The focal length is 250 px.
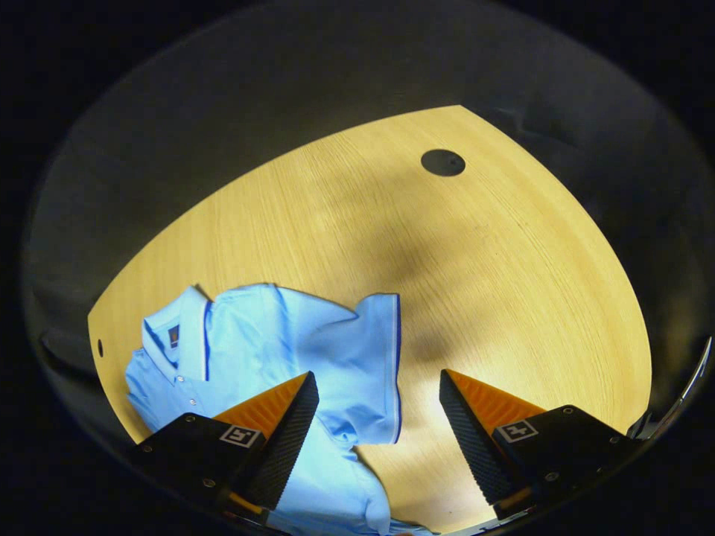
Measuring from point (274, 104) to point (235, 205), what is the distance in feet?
0.549

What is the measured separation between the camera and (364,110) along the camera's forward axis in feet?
0.923

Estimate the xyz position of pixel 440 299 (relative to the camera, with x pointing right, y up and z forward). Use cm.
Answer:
(7.1, -3.1, 19.4)

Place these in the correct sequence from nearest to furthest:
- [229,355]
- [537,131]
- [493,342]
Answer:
[493,342] → [229,355] → [537,131]

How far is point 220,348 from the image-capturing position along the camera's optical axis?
220 millimetres

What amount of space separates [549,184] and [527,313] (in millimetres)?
195

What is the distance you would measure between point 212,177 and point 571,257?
48.2 cm

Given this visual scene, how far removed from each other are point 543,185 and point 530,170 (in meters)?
0.032

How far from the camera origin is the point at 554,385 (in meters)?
0.134

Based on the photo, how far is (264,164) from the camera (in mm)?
325

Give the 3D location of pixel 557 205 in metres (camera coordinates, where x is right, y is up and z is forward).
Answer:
(0.234, 0.087, 0.200)

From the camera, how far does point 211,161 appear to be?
260 mm

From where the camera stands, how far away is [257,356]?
210mm

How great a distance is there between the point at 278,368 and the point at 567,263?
0.313 metres

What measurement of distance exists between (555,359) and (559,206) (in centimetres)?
19.5

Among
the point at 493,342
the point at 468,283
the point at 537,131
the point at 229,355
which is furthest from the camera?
the point at 537,131

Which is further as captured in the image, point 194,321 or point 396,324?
point 194,321

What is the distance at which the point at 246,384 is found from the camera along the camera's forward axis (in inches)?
7.88

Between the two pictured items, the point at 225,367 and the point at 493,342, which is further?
the point at 225,367

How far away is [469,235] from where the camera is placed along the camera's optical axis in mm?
211

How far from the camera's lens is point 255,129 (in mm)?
246

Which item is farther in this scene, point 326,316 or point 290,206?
point 290,206

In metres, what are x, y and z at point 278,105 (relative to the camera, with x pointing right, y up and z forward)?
(-0.101, 0.228, 0.218)
